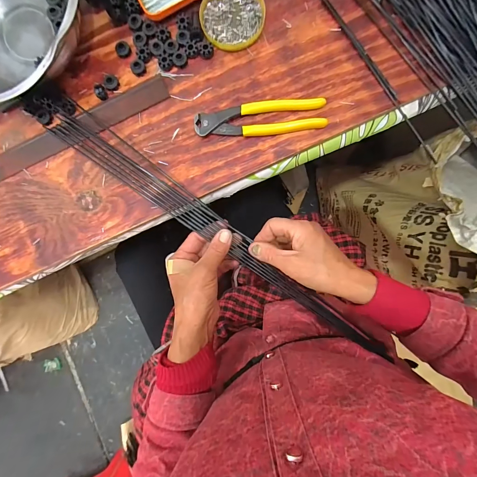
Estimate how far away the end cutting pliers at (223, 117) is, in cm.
36.4
